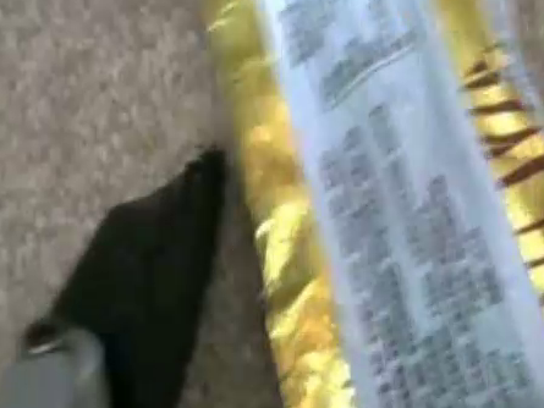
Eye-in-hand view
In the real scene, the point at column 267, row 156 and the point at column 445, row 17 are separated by 4.6 cm, point to point.
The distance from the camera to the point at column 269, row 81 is 13.5 cm.
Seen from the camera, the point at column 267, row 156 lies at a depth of 13.0 cm.
